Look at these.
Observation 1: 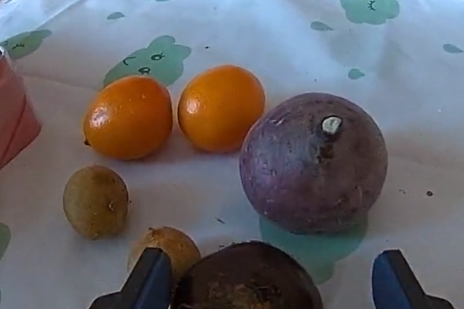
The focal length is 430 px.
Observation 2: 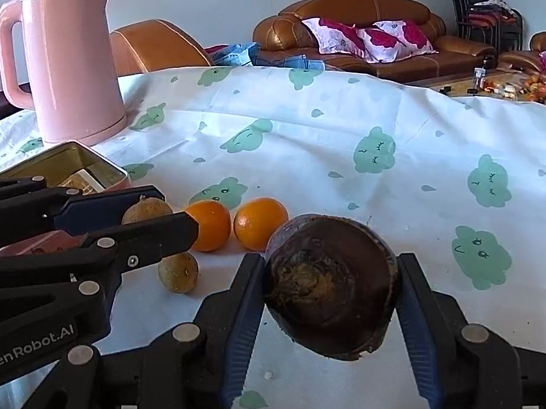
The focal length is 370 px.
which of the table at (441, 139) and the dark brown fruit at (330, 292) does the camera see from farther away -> table
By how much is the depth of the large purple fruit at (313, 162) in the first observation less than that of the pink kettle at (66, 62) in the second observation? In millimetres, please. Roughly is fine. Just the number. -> 237
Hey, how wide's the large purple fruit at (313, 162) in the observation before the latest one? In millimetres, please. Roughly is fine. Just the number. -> 49
